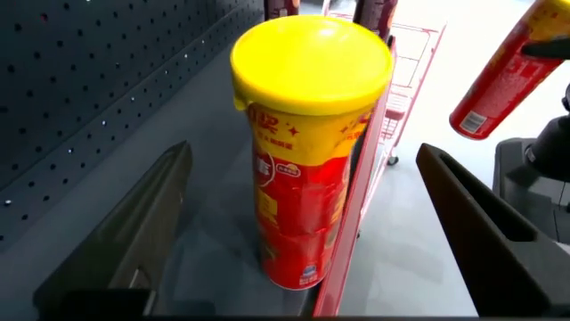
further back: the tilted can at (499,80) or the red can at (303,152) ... the tilted can
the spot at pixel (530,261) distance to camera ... 7.4 cm
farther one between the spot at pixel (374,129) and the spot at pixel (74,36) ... the spot at pixel (374,129)
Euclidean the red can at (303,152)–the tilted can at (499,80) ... 37.9 cm
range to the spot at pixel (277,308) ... 25.2 cm
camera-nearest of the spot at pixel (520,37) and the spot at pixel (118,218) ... the spot at pixel (118,218)
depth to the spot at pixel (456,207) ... 10.0 cm
